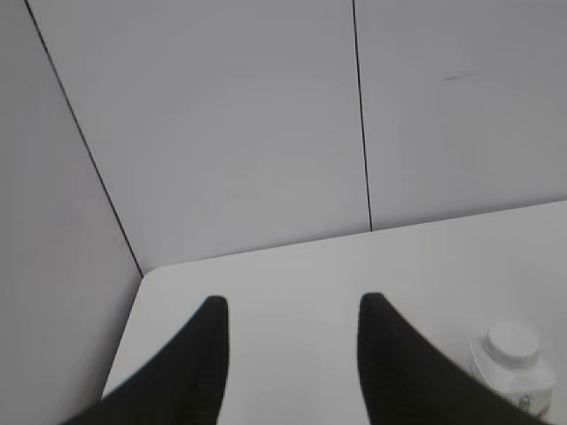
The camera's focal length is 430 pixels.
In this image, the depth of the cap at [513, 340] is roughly 35.9 cm.
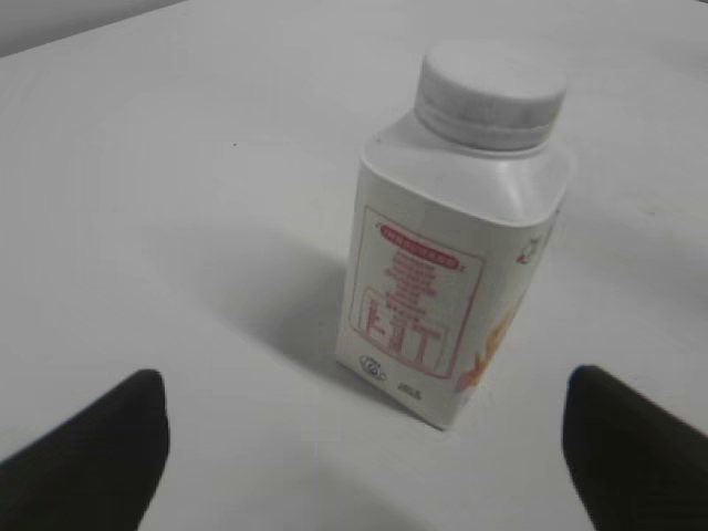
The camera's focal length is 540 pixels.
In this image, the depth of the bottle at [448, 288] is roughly 15.9 cm.
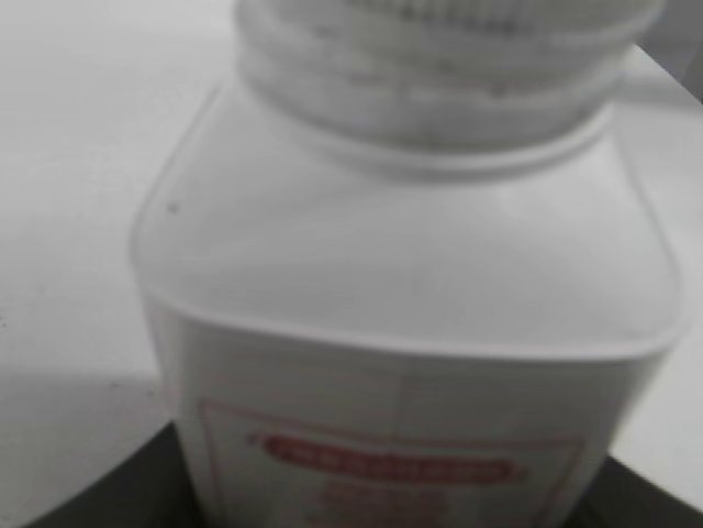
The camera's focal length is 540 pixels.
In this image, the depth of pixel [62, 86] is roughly 25.6 cm.
